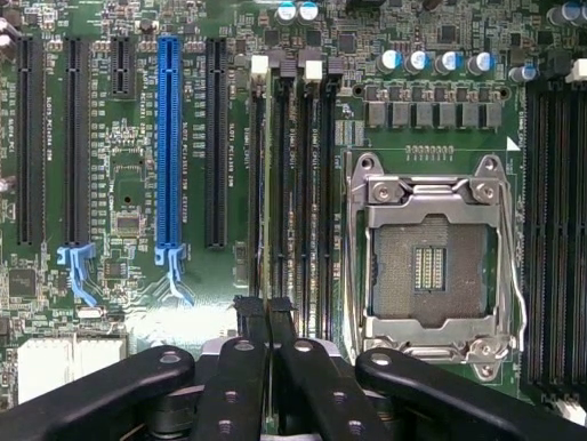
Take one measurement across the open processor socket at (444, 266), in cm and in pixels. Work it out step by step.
Actual size ~ 7.7 cm
Endpoints: (344, 265), (515, 268)
Apparent size = sqrt((515 - 344)**2 + (268 - 265)**2) = 171 px
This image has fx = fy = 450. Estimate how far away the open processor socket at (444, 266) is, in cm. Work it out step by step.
Depth = focal length * actual size / apparent size = 450 * 7.7 / 171 = 20.3 cm
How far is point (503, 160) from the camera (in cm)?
20.2
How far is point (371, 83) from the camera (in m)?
0.20
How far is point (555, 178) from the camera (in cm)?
20.1
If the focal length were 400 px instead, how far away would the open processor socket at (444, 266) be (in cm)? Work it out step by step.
Depth = focal length * actual size / apparent size = 400 * 7.7 / 171 = 18.0 cm
